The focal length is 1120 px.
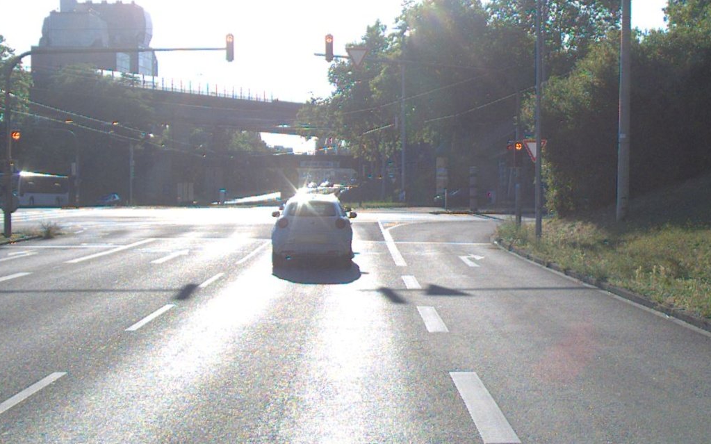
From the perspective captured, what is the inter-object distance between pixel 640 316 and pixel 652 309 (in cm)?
101

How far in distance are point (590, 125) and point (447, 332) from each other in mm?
27048

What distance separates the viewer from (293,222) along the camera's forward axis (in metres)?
24.0

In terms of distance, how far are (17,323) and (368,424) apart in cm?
735

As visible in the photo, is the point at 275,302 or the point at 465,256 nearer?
the point at 275,302

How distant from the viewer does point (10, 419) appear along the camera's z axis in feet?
26.6

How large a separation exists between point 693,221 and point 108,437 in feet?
75.0

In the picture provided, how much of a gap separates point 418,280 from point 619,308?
18.3ft

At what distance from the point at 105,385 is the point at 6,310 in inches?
248

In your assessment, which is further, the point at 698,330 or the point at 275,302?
the point at 275,302

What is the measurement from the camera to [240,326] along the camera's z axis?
13.5 metres

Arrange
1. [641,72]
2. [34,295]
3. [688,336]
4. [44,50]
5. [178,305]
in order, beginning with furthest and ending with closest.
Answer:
[641,72] > [44,50] > [34,295] > [178,305] > [688,336]

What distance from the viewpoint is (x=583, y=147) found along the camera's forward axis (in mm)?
38162

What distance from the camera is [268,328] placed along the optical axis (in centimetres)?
1333

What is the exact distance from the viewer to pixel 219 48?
3760 cm

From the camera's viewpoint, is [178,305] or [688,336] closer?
[688,336]

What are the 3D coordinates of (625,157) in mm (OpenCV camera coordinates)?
(8082, -1840, 32951)

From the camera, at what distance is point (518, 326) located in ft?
44.9

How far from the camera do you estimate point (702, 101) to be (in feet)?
116

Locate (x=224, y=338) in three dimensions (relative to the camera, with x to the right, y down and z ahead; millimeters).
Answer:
(-1385, 1195, 12321)

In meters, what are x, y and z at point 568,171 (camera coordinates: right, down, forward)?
(7.54, -1.72, 39.37)

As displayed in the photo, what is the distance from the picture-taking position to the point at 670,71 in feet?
125

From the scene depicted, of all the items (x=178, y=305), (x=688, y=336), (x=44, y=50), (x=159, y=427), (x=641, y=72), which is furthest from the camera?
(x=641, y=72)
